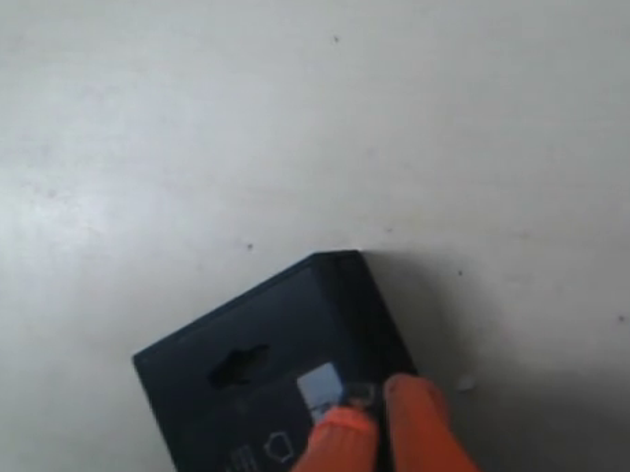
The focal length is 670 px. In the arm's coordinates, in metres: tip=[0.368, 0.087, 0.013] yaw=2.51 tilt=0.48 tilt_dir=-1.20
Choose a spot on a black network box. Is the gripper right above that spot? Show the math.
Black network box: pixel (240, 385)
Where the gripper would land: (440, 382)
Error right in the picture ~ -0.034 m
Error up in the picture ~ 0.002 m
Picture right, in the arm's axes = (cos(yaw), sin(yaw)) = (cos(2.51), sin(2.51)) = (-0.807, 0.590)
Picture up, in the arm's axes = (-sin(yaw), cos(yaw)) = (-0.590, -0.807)
Move = error right * picture right + error up * picture up = -0.034 * (-0.807, 0.590) + 0.002 * (-0.590, -0.807) = (0.026, -0.022) m
Target = tip + move = (0.368, 0.087) + (0.026, -0.022) = (0.394, 0.065) m
Length of the move = sqrt(0.026**2 + (-0.022)**2) = 0.034 m
Lined up (within 0.02 m)? 0.034 >= 0.02, so no
